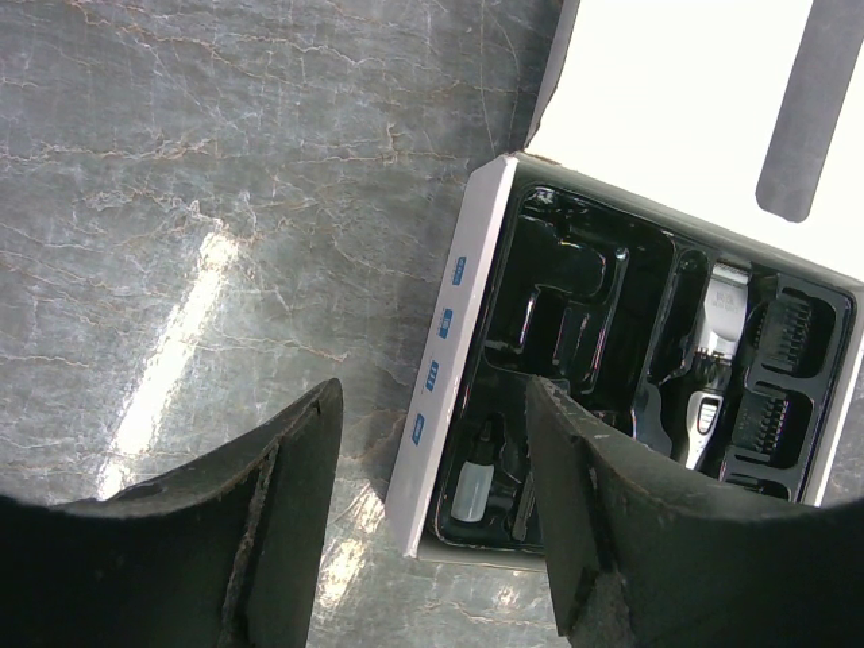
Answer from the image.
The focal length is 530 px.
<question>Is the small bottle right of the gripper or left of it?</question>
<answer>right</answer>
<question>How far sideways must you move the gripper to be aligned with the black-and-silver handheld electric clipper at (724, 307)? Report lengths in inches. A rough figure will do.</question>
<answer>right 7</answer>
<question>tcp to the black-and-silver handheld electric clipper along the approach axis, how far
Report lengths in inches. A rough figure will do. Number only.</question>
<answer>5</answer>
